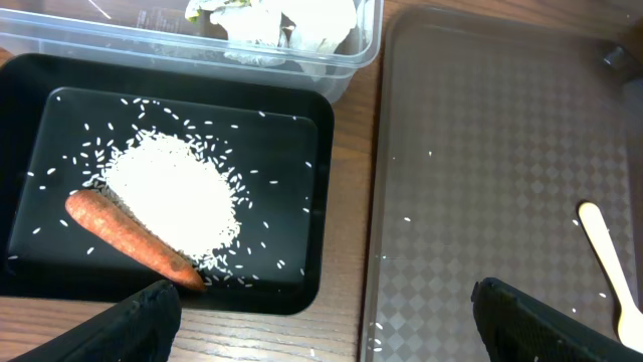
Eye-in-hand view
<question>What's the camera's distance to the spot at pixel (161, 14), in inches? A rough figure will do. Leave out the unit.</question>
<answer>13</answer>
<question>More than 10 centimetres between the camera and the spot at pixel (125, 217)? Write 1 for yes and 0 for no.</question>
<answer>1</answer>
